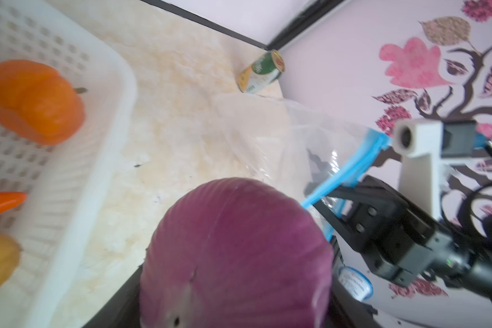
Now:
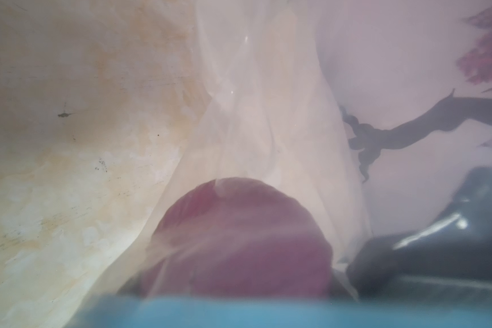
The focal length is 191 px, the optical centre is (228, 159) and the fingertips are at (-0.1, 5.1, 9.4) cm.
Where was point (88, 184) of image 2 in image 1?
[150, 212]
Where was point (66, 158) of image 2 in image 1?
[138, 195]
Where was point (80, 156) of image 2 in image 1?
[146, 193]
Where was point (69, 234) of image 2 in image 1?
[140, 248]
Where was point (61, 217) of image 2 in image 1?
[136, 236]
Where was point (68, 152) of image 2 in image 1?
[139, 191]
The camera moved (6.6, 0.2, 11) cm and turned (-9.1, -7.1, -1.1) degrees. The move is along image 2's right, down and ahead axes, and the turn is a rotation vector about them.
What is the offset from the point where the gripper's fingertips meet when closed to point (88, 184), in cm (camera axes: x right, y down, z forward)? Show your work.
Same point in image 1: (150, 212)
Lens distortion: small
With the camera's turn undone = (150, 212) rotated by (9.1, 7.1, 1.1) degrees = (178, 178)
Parallax in x = 178 - 88 = 90 px
Pixels from centre = 178 - 228 = -50 px
Depth = (focal length × move right - pixels from centre × move ahead) / parallax = (191 × 6.6 - (-50) × 11) / 90 = (1260.6 - (-550)) / 90 = 1810.6 / 90 = 20.1 cm
Right of the camera ≈ -14.9 cm
Down from the camera ≈ 2.5 cm
From the fingertips = (right, down, depth) - fingertips = (-14.9, 2.5, 20.1) - (-0.1, 5.1, 9.4) = (-14.8, -2.6, 10.7) cm
Would closing now pinch that exact spot? no
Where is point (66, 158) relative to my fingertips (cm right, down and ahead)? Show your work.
Same point in image 1: (138, 195)
Lens distortion: small
With the camera's turn undone = (138, 195) rotated by (9.1, 7.1, 1.1) degrees = (166, 162)
Parallax in x = 166 - 66 = 100 px
Pixels from centre = 166 - 228 = -62 px
Depth = (focal length × move right - pixels from centre × move ahead) / parallax = (191 × 6.6 - (-62) × 11) / 100 = (1260.6 - (-682)) / 100 = 1942.6 / 100 = 19.4 cm
Right of the camera = (x - centre x) × depth / focal length = (66 - 228) × 19.4 / 191 = -16.5 cm
Down from the camera = (y - centre y) × depth / focal length = (158 - 159) × 19.4 / 191 = -0.1 cm
From the fingertips = (right, down, depth) - fingertips = (-16.5, -0.1, 19.4) - (-0.1, 5.1, 9.4) = (-16.4, -5.2, 10.0) cm
Would closing now pinch that exact spot? no
